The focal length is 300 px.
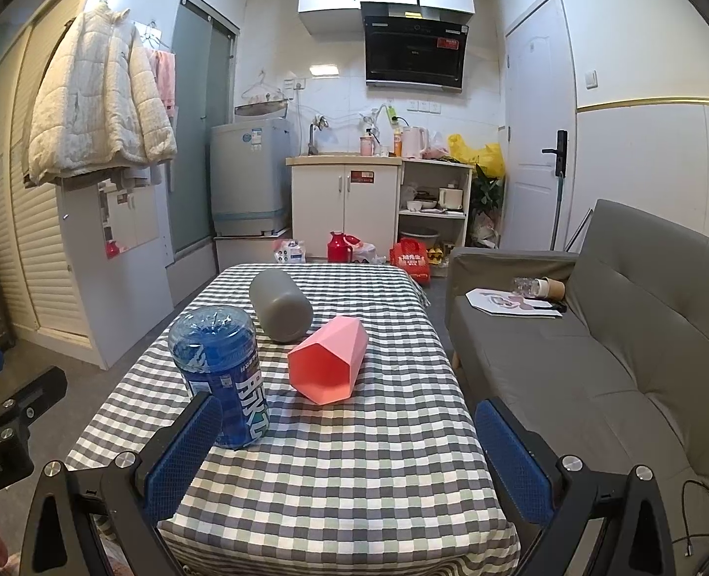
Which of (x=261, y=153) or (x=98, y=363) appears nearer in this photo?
(x=98, y=363)

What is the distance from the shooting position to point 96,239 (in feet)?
3.011

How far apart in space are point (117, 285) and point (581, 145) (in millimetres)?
2227

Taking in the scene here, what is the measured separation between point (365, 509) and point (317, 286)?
0.419 m

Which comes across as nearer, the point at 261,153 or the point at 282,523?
the point at 282,523

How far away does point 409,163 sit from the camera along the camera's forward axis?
1.985 m

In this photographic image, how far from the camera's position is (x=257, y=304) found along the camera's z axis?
383mm

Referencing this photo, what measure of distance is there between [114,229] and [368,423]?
138.0 centimetres

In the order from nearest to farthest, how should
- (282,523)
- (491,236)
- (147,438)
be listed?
(282,523), (147,438), (491,236)

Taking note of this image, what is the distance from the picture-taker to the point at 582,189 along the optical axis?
3.464 feet

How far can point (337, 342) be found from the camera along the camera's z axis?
28.1 cm

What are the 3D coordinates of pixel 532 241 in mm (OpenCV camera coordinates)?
(1064, -292, 1584)

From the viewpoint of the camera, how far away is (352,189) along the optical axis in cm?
191.4

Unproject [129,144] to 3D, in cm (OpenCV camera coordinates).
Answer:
(-82.8, -55.4, 80.9)

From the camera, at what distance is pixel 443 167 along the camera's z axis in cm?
202.4

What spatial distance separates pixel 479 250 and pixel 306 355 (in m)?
0.995

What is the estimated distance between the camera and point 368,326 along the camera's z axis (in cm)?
42.7

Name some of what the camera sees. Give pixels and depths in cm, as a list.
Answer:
- blue bottle (222, 376): 19.3 cm
- checked table (351, 470): 20.8 cm
- pink cup (330, 367): 26.8 cm
